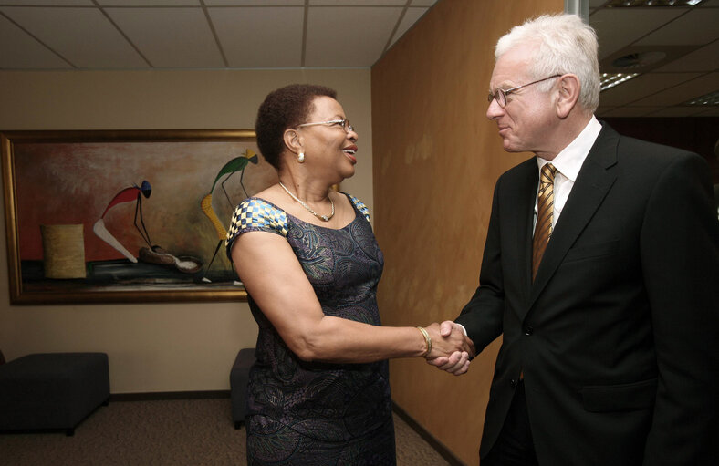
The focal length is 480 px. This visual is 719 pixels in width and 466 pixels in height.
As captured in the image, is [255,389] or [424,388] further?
[424,388]

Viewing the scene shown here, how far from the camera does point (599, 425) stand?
1121 millimetres

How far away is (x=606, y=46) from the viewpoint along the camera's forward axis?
1789 mm

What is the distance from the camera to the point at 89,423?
3.96 meters

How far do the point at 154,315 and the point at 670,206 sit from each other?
4360 mm

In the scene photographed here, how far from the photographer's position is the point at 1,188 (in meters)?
4.37

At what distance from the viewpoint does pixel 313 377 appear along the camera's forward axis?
139 centimetres

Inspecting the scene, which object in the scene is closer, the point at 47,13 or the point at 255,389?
the point at 255,389

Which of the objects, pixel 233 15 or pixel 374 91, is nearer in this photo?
pixel 233 15

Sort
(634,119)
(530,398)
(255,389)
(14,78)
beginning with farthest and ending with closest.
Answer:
(14,78), (634,119), (255,389), (530,398)

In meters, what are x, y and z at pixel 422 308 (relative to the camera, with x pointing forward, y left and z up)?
(3.52, -0.45, -0.55)

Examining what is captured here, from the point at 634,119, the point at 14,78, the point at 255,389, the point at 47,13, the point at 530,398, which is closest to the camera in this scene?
the point at 530,398

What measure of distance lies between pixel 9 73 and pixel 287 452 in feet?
15.1

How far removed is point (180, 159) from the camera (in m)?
4.41

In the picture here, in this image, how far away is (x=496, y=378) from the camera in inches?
55.2

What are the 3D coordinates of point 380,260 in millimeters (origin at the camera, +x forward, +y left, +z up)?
(1553, -66, -88)

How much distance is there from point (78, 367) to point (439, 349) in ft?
11.5

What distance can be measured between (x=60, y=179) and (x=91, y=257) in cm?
76

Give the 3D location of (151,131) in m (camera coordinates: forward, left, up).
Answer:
(4.36, 1.88, 0.91)

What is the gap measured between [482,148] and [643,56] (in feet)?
3.28

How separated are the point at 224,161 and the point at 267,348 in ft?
10.8

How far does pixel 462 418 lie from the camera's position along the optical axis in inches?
119

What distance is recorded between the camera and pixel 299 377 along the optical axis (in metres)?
1.39
